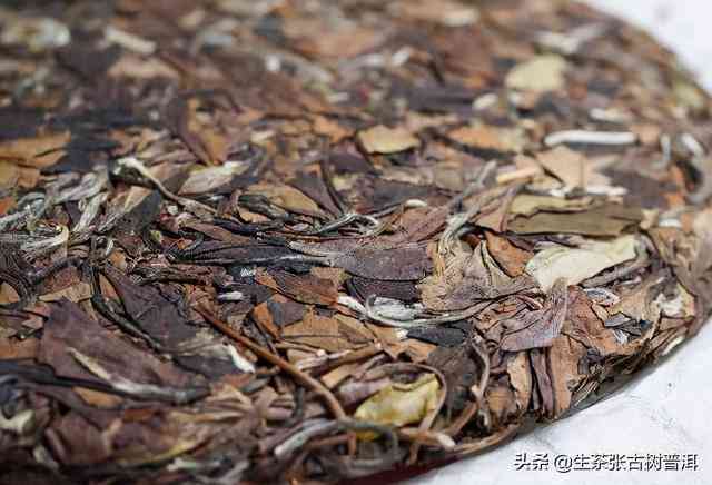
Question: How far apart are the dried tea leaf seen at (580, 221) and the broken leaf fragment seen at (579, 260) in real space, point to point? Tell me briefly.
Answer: Estimated: 1.2 centimetres.

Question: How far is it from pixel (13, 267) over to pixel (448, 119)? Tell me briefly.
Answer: approx 9.6 centimetres

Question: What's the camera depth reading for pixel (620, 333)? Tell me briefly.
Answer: 24.0 centimetres, roughly.

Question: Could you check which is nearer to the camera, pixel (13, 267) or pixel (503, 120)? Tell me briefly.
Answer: Pixel (13, 267) is closer to the camera.

